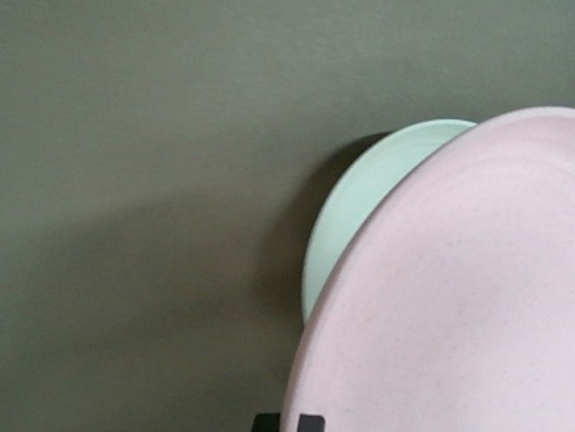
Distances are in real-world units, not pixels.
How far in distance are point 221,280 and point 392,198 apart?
0.633 feet

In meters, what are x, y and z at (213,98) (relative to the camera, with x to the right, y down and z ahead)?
(-0.039, -0.063, 0.314)

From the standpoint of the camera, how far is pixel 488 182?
17.7 centimetres

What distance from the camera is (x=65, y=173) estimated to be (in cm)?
29.0

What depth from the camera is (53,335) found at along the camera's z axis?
29.4cm

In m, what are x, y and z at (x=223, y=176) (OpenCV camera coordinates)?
(-0.035, -0.021, 0.320)

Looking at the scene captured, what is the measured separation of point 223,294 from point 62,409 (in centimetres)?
10.2

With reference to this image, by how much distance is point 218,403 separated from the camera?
331mm

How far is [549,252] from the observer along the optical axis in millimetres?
193

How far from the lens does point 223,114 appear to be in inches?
12.48

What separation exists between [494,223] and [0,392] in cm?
25.0

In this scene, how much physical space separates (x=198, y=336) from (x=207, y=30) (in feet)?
0.546

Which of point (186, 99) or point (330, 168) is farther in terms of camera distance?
point (330, 168)

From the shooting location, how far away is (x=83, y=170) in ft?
0.961

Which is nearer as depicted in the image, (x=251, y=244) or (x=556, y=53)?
(x=251, y=244)

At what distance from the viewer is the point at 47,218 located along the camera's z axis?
28.9 cm

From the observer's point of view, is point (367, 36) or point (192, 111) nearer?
point (192, 111)

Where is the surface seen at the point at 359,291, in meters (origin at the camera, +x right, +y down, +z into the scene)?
(0.021, 0.022, 0.163)

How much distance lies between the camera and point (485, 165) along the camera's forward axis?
174 mm

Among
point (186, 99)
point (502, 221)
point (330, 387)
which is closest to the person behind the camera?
point (330, 387)

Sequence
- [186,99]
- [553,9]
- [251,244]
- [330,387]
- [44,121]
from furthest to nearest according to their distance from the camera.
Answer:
[553,9] > [251,244] > [186,99] > [44,121] > [330,387]

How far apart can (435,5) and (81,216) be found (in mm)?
246

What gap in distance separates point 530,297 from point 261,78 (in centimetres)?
19.4
